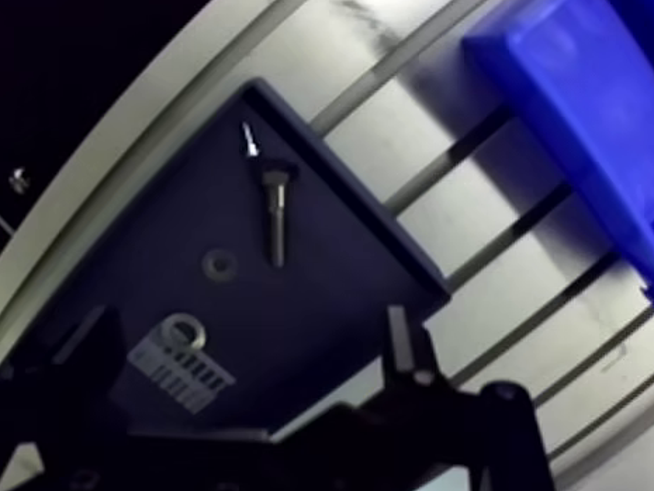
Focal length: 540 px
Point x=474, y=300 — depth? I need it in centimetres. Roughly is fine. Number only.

26

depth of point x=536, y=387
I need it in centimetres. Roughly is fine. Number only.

29

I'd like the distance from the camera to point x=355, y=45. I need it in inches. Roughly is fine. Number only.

9

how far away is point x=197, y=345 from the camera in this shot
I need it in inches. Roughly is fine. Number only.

10

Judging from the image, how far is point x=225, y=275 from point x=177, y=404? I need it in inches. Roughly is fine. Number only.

3

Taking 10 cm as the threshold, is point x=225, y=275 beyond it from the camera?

yes

